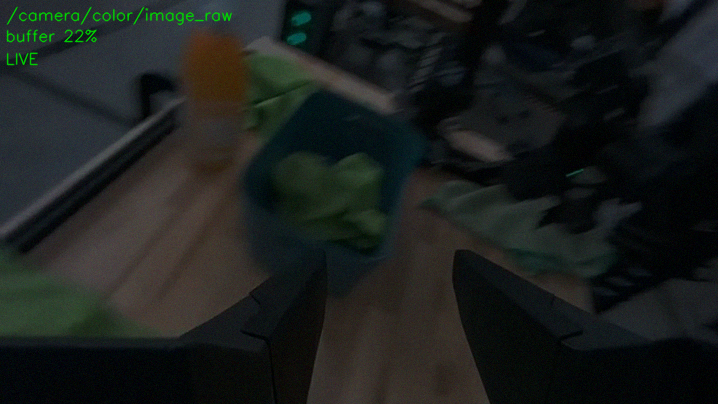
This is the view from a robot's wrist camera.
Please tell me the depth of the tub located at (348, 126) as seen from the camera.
0.578 m

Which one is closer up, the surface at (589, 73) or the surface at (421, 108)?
the surface at (589, 73)

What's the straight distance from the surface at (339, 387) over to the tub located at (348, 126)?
0.373 m

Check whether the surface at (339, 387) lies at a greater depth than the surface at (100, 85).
no

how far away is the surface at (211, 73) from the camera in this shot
0.418 m

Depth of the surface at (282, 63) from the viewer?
0.673 m

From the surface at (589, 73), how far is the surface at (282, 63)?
0.497 m

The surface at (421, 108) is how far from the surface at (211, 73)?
0.372 m

